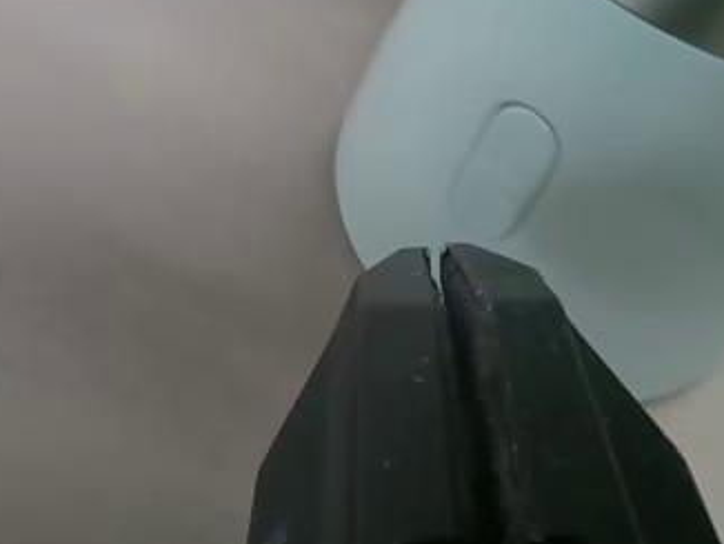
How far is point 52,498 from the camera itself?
11.8cm

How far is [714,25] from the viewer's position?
3.81 inches

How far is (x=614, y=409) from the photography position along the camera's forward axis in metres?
0.067

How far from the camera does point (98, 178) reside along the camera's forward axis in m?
0.147

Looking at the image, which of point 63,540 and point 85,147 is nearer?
point 63,540

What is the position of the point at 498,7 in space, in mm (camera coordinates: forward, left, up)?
(111, -18, 34)

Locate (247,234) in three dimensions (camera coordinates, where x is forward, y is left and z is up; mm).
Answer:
(147, 19, 6)

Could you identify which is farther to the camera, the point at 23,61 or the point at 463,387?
the point at 23,61

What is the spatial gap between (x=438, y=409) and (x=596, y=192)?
0.058 meters

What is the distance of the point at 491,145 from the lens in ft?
0.388

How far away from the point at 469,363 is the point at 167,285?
0.252 ft

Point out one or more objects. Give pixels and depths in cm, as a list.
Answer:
- oval button [511,167]: 11.7 cm

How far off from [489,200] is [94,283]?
0.202ft

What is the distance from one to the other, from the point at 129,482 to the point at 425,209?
56 mm

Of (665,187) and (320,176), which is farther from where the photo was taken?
(320,176)

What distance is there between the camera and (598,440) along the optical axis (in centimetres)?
6.4

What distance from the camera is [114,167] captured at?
148 millimetres

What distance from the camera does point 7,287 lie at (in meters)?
0.133
